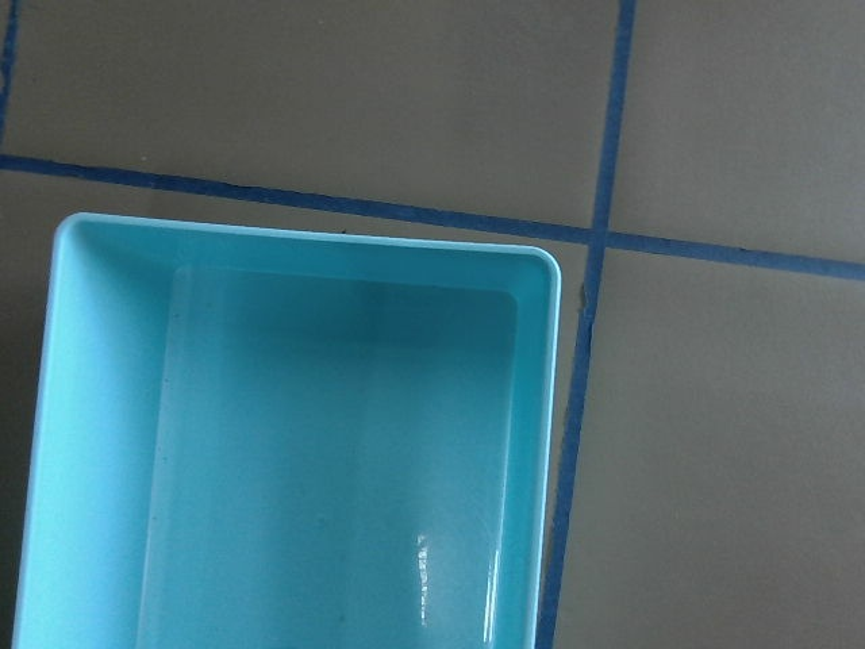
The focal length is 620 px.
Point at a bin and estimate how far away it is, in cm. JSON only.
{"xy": [541, 404], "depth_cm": 30.4}
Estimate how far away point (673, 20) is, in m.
0.398
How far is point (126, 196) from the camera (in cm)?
41.3
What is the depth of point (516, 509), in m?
0.362
